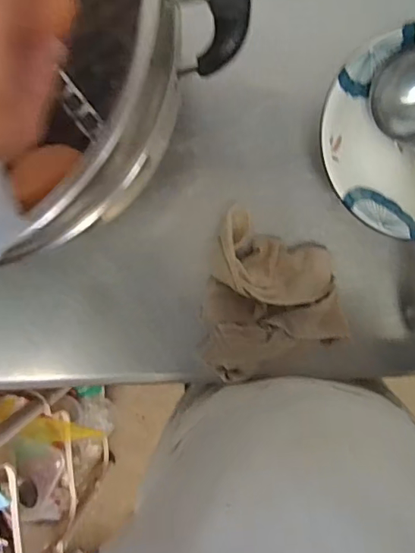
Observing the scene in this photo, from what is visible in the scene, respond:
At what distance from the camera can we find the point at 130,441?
1.38 metres

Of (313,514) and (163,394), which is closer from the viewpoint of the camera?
(313,514)

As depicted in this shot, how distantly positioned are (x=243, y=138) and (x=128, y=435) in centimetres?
106.6

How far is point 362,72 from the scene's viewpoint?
471mm

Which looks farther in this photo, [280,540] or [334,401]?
[334,401]

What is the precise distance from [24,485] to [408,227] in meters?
0.89

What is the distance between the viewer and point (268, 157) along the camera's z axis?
546mm

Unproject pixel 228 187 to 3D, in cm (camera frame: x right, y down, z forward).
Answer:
(2.7, -10.0, 55.8)

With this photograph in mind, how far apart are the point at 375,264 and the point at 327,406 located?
24.0 centimetres

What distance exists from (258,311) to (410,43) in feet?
1.00

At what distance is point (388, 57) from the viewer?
46.8 cm

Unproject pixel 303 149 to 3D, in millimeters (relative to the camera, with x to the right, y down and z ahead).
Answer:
(109, -142, 539)

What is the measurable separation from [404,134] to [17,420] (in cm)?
80.8

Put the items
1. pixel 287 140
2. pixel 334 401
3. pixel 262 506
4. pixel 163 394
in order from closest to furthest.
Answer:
pixel 262 506
pixel 334 401
pixel 287 140
pixel 163 394

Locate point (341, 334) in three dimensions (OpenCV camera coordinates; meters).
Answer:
(0.152, 0.065, 0.532)

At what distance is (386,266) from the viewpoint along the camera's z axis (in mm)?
538

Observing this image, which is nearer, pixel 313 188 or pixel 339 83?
pixel 339 83

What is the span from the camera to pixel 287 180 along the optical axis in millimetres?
548

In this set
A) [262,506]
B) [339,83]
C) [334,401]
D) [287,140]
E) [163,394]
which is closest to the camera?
[262,506]

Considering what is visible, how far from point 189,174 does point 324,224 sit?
16.3 centimetres

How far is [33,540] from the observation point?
101.3cm

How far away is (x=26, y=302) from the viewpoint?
1.934 ft

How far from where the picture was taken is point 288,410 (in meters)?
0.36
